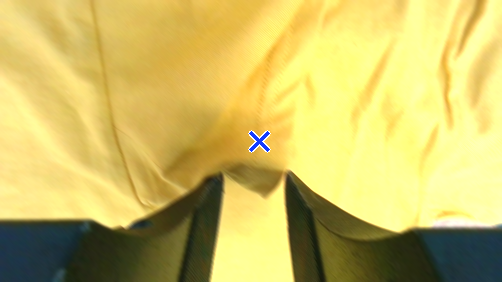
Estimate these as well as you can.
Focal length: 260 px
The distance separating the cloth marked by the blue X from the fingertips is 2 centimetres.
